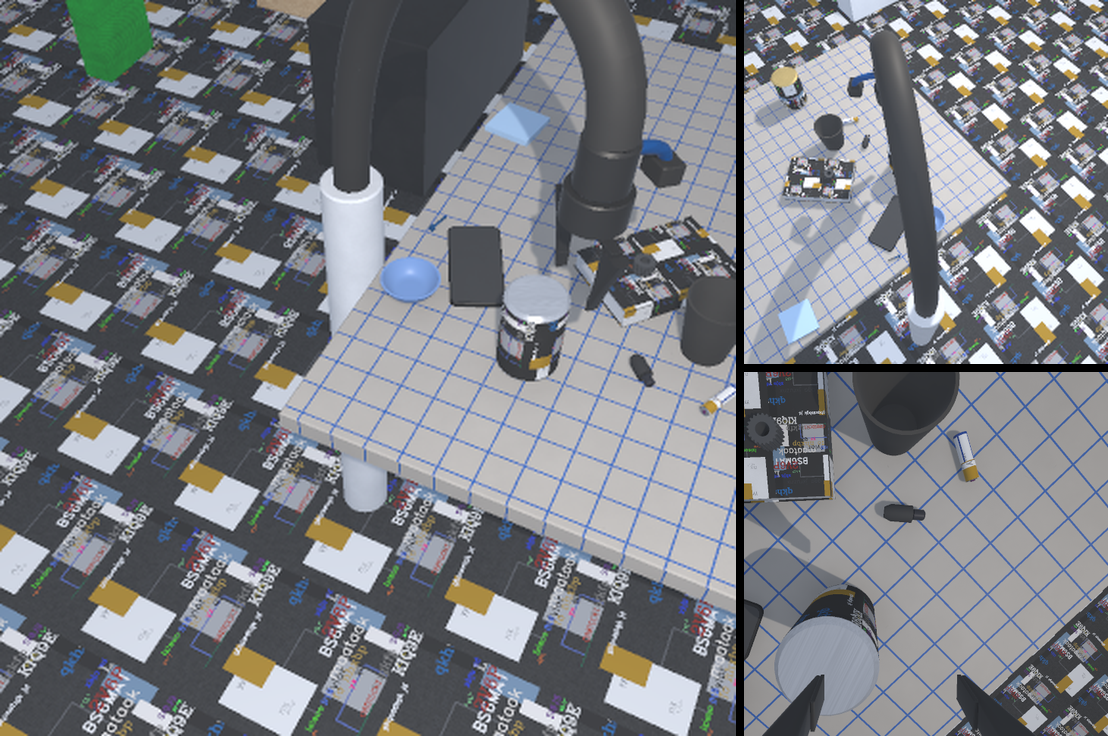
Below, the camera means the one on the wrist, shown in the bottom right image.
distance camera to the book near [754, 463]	7.8 inches
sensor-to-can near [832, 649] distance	6.0 inches
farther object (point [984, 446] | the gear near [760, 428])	Point [984, 446]
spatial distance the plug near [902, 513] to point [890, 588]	3.4 inches
